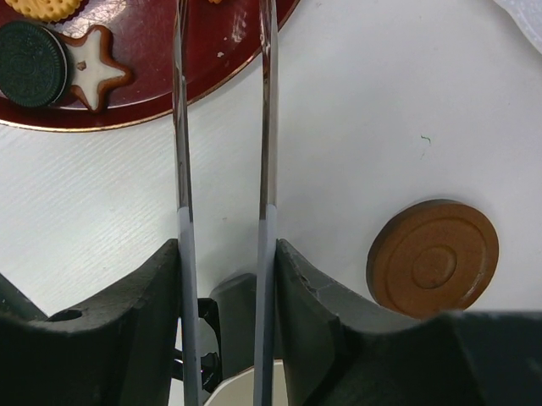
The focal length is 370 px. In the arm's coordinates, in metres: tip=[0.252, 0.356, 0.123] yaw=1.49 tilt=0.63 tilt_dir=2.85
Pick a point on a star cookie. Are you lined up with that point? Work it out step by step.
Star cookie: at (102, 75)
Where the gripper would land, going straight down: (204, 185)
Offset right in the picture ~ -0.060 m
Offset up in the picture ~ 0.071 m
Picture right, in the arm's axes = (cos(yaw), sin(yaw)) = (cos(1.49), sin(1.49)) = (0.081, 0.997)
Picture up, in the arm's axes = (-sin(yaw), cos(yaw)) = (-0.997, 0.081)
Move = offset right * picture right + offset up * picture up = -0.060 * (0.081, 0.997) + 0.071 * (-0.997, 0.081) = (-0.076, -0.054) m
Goal = tip + move = (0.252, 0.356) + (-0.076, -0.054) = (0.176, 0.302) m
Distance to move = sqrt((-0.076)**2 + (-0.054)**2) = 0.093 m
Lined up (within 0.02 m)? 0.093 >= 0.02, so no
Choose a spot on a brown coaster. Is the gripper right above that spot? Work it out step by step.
Brown coaster: at (435, 245)
Where the gripper would land, going straight down: (204, 185)
Offset right in the picture ~ 0.182 m
Offset up in the picture ~ -0.053 m
Picture right, in the arm's axes = (cos(yaw), sin(yaw)) = (cos(1.49), sin(1.49)) = (0.081, 0.997)
Picture up, in the arm's axes = (-sin(yaw), cos(yaw)) = (-0.997, 0.081)
Move = offset right * picture right + offset up * picture up = 0.182 * (0.081, 0.997) + (-0.053) * (-0.997, 0.081) = (0.068, 0.177) m
Goal = tip + move = (0.252, 0.356) + (0.068, 0.177) = (0.320, 0.533) m
Distance to move = sqrt(0.068**2 + 0.177**2) = 0.190 m
Lined up (within 0.02 m)? 0.190 >= 0.02, so no
